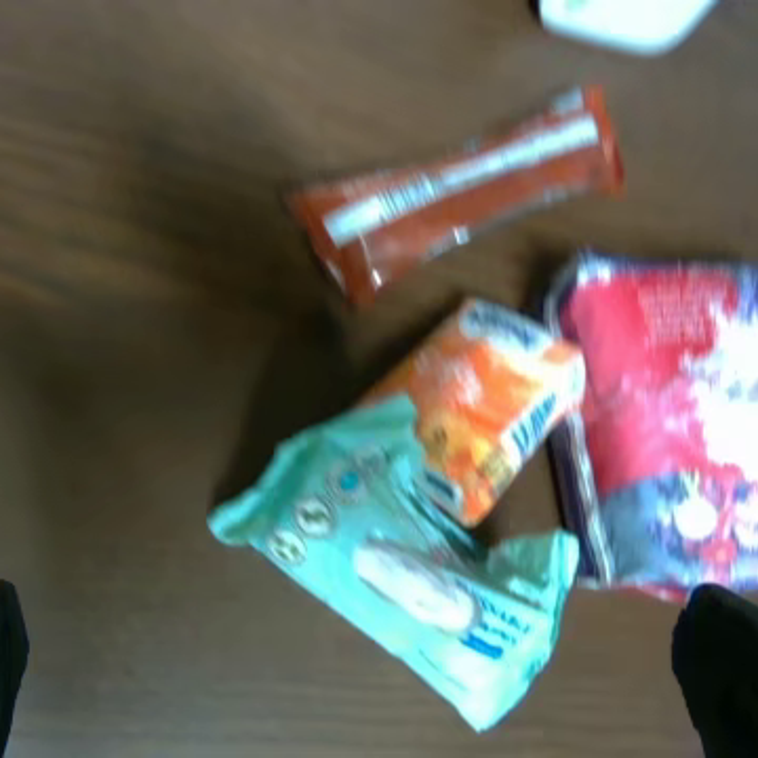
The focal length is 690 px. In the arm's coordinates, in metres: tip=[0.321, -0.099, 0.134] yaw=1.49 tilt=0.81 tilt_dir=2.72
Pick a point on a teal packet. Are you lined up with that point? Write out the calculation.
Teal packet: at (455, 601)
Where the gripper would land, going straight down: (198, 603)
Error right in the image ≈ 0.070 m
Error up in the image ≈ 0.002 m
Image right, in the arm's axes = (cos(yaw), sin(yaw)) = (cos(1.49), sin(1.49)) = (0.081, 0.997)
Image up, in the arm's axes = (-sin(yaw), cos(yaw)) = (-0.997, 0.081)
Move = error right × image right + error up × image up = 0.070 × (0.081, 0.997) + 0.002 × (-0.997, 0.081) = (0.004, 0.070) m
Target = tip + move = (0.321, -0.099) + (0.004, 0.070) = (0.325, -0.029) m
Length of the move = √(0.004² + 0.070²) = 0.070 m
Lined up (within 0.02 m)? 0.070 ≥ 0.02, so no
